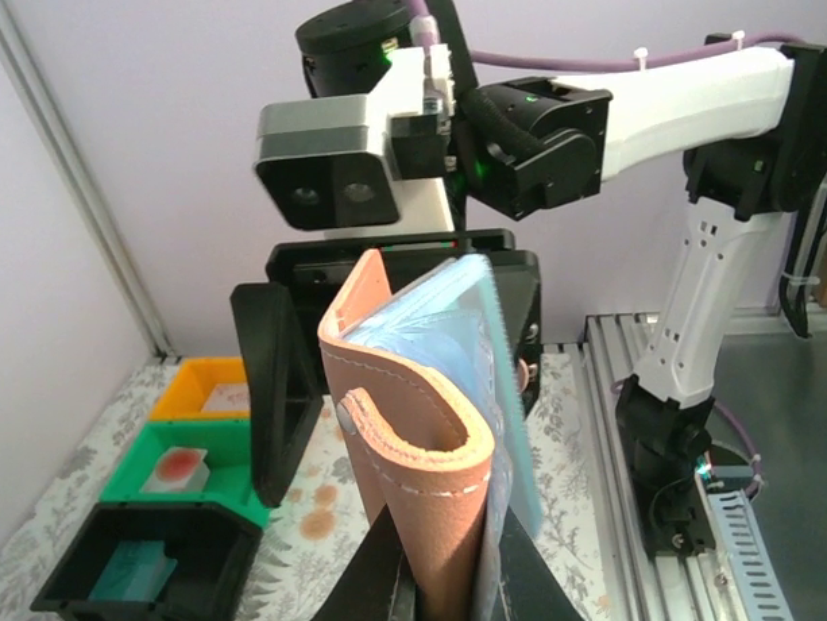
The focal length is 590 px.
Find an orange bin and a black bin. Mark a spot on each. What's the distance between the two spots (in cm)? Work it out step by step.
Orange bin: pixel (207, 371), depth: about 82.1 cm
Black bin: pixel (211, 539), depth: about 64.5 cm
Difference across the image: about 18.6 cm
Depth difference = 82.1 - 64.5 = 17.6 cm
Total distance = sqrt(difference across the image^2 + depth difference^2) = sqrt(18.6^2 + 17.6^2) = 25.6 cm
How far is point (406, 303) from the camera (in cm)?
11.9
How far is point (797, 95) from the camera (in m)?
0.388
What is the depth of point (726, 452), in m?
0.680
